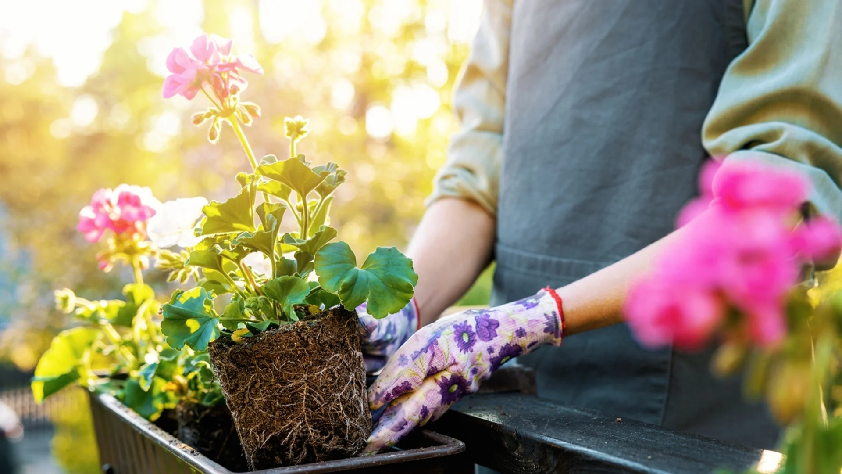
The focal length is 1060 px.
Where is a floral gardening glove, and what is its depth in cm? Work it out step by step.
Location: (456, 361)
Edges: (365, 449), (558, 297)
Apparent size = sqrt((558 - 365)^2 + (449 - 297)^2) = 246 px
Physical size ≈ 19.3 cm
Depth = focal length * physical size / apparent size = 1060 * 19.3 / 246 = 83.2 cm
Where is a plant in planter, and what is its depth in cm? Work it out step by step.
Location: (280, 284)
Edges: (219, 38), (320, 460)
Apparent size = sqrt((320 - 219)^2 + (460 - 38)^2) = 434 px
Physical size ≈ 32.0 cm
Depth = focal length * physical size / apparent size = 1060 * 32.0 / 434 = 78.2 cm
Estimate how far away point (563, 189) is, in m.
1.144
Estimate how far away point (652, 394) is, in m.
1.073
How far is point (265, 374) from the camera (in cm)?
76.5
